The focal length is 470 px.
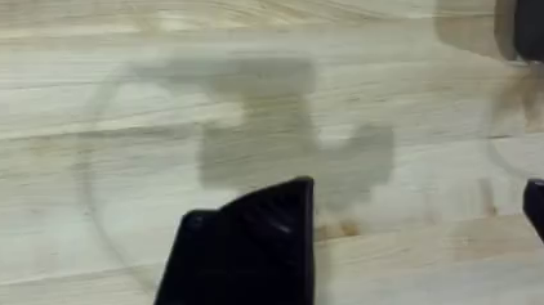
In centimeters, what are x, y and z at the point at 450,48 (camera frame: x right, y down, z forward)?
(19.9, -11.6, 51.0)

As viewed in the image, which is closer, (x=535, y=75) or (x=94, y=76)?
(x=94, y=76)

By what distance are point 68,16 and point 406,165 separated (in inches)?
14.69

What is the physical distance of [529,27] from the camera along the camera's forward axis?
1.461ft

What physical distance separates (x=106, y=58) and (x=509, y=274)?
19.51 inches

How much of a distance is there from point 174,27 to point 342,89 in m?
0.181

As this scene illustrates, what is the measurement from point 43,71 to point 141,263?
0.208 meters

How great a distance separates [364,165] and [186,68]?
0.210 m

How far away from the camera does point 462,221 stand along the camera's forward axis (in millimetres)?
512

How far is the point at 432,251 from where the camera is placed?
509 mm

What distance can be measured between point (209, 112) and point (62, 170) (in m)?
0.150

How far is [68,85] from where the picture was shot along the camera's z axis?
47.4 cm

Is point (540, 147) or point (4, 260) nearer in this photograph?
point (4, 260)

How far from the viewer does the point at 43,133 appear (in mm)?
472

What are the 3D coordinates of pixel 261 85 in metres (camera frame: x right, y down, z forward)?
(-0.010, -0.069, 0.490)

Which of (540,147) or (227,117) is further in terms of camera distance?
(540,147)

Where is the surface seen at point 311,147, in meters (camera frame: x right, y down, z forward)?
(0.042, -0.005, 0.495)

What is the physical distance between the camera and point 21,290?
0.471 meters

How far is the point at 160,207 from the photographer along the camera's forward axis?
0.482m

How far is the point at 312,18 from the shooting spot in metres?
0.495

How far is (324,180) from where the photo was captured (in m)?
0.497
